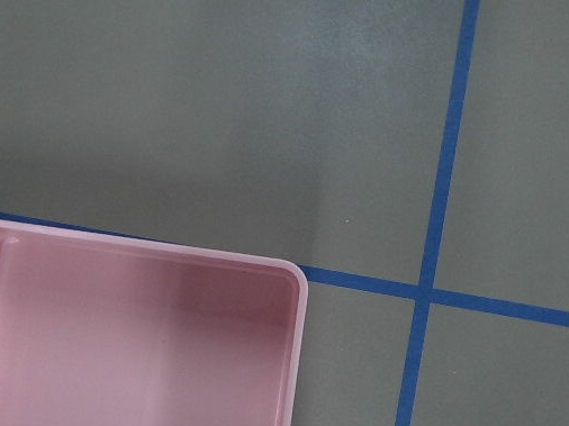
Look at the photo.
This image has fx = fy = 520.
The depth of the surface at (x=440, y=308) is thirty-six centimetres.
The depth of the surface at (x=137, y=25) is forty centimetres.
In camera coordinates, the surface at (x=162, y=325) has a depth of thirty-seven centimetres.
